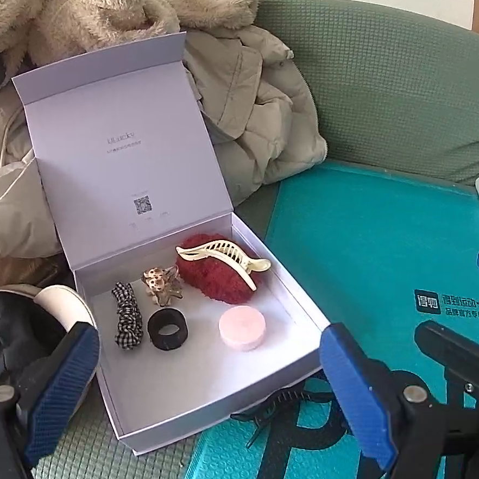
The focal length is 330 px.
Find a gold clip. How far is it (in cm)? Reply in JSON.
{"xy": [161, 286], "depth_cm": 42.8}
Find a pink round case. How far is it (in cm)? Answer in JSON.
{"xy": [241, 326], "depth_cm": 39.6}
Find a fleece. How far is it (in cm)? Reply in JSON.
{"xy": [85, 5], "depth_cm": 35.7}
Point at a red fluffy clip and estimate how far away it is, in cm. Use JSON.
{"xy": [210, 279], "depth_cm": 44.1}
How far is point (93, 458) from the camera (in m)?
0.298
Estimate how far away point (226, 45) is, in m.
0.591
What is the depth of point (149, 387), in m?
0.364
